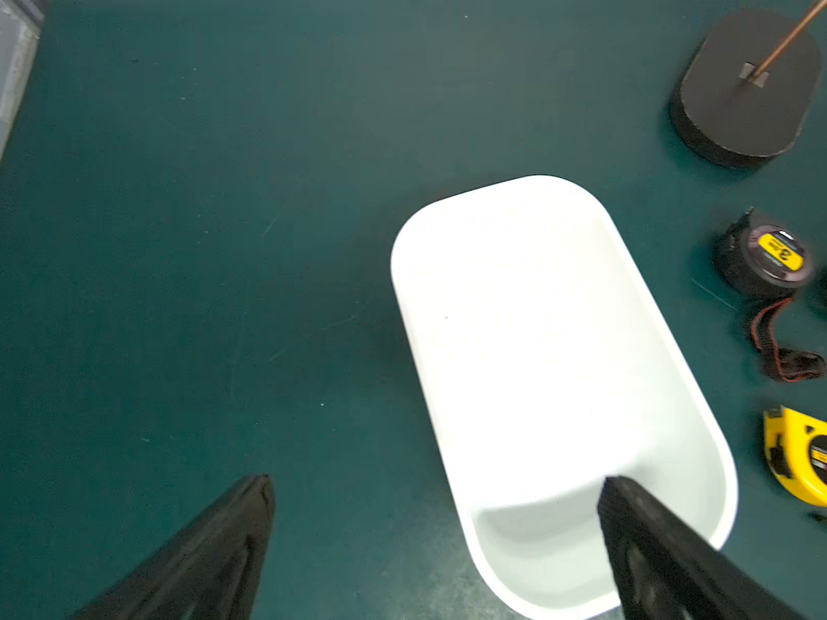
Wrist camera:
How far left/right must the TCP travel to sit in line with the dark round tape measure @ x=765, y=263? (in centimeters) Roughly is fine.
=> right 26
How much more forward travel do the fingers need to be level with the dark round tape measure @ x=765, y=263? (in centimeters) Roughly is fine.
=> 20
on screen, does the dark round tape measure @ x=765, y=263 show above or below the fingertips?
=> above
